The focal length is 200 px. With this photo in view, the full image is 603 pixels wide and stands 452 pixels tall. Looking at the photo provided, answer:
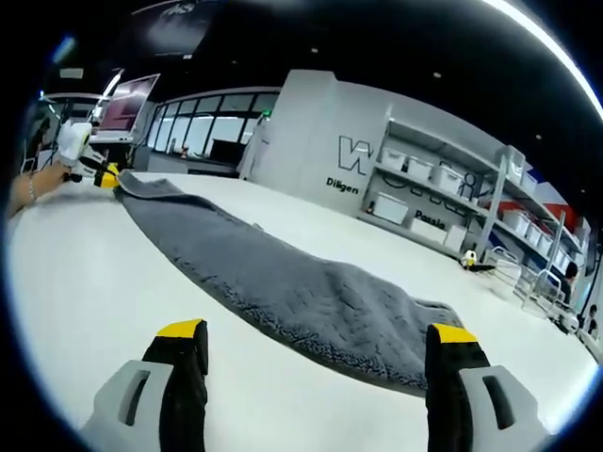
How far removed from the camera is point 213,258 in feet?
0.687

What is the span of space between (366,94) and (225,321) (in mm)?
3150

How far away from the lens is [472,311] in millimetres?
289

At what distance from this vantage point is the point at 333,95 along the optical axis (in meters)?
2.428

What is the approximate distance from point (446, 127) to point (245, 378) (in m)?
3.161

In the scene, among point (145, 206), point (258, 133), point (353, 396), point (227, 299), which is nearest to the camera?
point (353, 396)

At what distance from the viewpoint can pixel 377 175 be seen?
248.2 cm

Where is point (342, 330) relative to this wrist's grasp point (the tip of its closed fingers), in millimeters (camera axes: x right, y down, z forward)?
(14, 29, 34)

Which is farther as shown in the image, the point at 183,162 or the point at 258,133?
the point at 258,133

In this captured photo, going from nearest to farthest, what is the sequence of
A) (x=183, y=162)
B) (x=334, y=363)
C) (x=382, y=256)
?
(x=334, y=363)
(x=382, y=256)
(x=183, y=162)

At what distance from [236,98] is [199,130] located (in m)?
1.318

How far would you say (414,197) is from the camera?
93.53 inches

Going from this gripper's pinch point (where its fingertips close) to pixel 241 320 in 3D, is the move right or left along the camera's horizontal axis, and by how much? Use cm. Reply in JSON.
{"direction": "left", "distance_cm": 6.8}

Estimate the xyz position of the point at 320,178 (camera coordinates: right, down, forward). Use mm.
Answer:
(101, -778, 2716)

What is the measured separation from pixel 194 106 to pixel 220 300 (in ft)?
19.594

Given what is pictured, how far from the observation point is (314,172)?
107.19 inches

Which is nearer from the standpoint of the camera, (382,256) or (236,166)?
(382,256)

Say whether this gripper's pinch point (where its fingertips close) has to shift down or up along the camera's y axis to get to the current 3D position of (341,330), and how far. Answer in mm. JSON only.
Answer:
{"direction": "down", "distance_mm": 29}

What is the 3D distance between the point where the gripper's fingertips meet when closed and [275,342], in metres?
0.046

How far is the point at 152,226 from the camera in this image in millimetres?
217

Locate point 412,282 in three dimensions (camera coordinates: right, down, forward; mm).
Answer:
(195, 96, 355)

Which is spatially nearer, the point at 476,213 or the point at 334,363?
the point at 334,363

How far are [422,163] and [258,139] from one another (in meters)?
2.136

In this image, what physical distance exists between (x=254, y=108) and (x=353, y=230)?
3.999 meters

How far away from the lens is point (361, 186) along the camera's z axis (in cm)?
257.9

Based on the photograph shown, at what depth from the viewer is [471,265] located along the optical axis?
2.240 ft

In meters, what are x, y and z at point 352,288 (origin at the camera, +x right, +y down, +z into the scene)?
(0.046, 0.064, 0.227)
